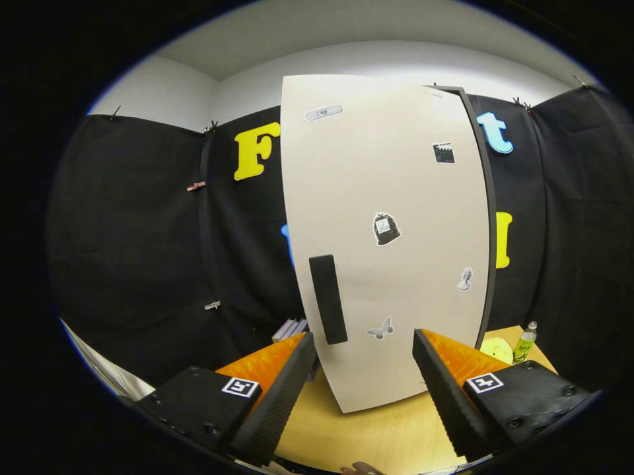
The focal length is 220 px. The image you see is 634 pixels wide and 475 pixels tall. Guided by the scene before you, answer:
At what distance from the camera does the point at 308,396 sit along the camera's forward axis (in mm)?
511

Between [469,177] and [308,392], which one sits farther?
[308,392]

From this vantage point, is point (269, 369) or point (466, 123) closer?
point (269, 369)

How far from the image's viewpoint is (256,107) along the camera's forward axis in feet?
2.86

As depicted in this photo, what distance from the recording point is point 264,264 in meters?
0.94

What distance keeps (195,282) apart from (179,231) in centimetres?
27.3

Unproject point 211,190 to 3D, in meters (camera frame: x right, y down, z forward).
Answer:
(-0.522, -0.260, 0.946)

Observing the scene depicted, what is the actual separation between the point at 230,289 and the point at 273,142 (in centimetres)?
79.9

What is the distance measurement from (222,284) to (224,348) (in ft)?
1.28

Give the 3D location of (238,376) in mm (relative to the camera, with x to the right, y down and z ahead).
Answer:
(-46, 80, 85)

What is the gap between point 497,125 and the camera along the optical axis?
599 mm

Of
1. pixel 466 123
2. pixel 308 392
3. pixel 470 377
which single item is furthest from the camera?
pixel 308 392

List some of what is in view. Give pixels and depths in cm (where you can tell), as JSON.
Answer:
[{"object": "small green-labelled bottle", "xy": [525, 342], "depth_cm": 35.3}, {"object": "light wooden table", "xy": [369, 431]}, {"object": "small butterfly", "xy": [382, 331]}, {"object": "clapperboard", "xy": [443, 152]}, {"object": "dark vertical handle", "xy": [328, 300]}, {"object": "tall pale shoe cabinet door", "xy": [389, 198]}]

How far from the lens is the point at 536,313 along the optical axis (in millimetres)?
611

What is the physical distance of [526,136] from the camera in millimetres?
545

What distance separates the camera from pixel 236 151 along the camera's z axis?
0.91 meters

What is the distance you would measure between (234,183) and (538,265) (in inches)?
60.83

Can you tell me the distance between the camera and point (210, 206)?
3.132ft
